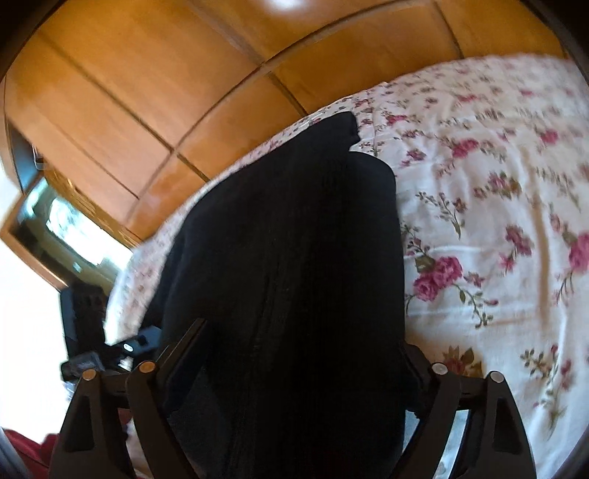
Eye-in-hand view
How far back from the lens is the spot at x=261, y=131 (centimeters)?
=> 49.4 cm
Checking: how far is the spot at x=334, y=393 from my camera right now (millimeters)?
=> 75 mm
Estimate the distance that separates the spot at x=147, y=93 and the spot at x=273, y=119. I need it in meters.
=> 0.373 m
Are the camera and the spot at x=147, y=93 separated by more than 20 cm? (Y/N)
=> Y
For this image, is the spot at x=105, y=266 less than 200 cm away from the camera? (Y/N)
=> N
